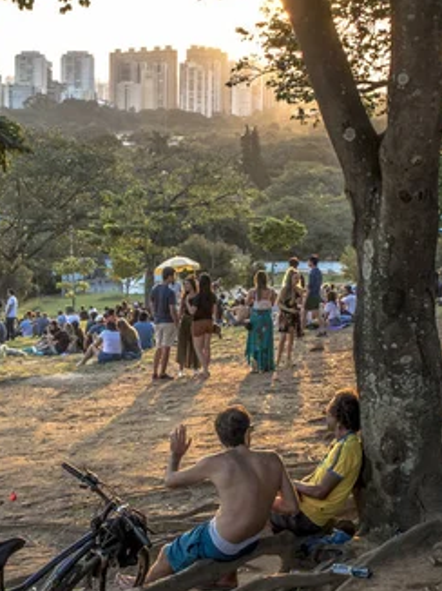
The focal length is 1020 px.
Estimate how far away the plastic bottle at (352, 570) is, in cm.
543.8
